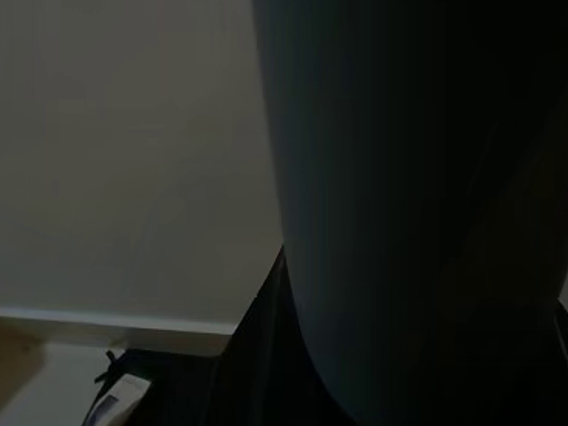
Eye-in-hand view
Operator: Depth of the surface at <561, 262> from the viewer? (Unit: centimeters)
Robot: 5.9cm.
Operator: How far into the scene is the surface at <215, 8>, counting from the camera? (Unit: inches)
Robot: 11.2in.
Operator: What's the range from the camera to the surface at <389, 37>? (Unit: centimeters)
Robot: 4.6cm.
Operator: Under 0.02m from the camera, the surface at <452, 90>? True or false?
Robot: False.
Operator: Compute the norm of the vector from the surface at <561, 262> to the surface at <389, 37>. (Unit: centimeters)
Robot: 3.0cm.
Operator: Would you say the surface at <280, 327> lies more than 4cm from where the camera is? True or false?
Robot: True.
